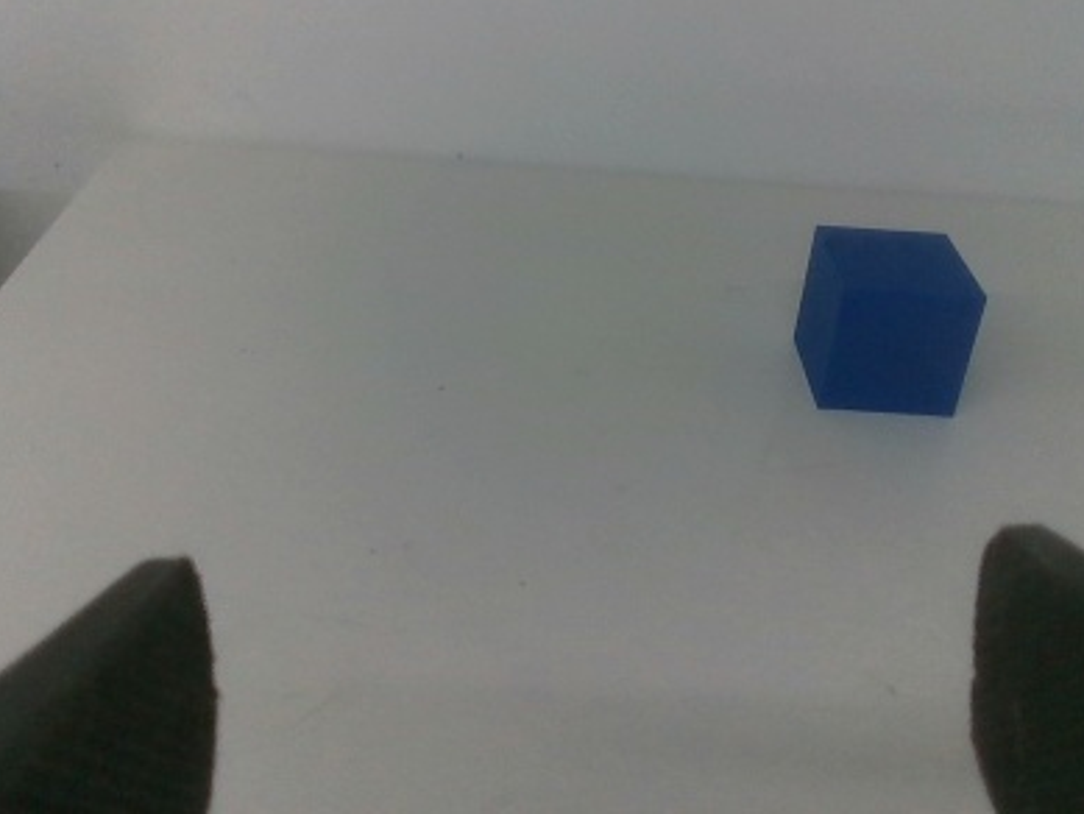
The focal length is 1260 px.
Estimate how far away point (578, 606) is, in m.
0.365
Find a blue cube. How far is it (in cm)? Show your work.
Position in the image: (893, 296)
Opposite edges: (884, 412), (895, 231)
Apparent size = √((895 - 884)² + (412 - 231)²) = 181 px
Physical size ≈ 6.7 cm
Distance = focal length · physical size / apparent size = 1260 · 6.7 / 181 = 46.6 cm
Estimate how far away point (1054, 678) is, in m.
0.101
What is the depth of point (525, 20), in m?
0.617
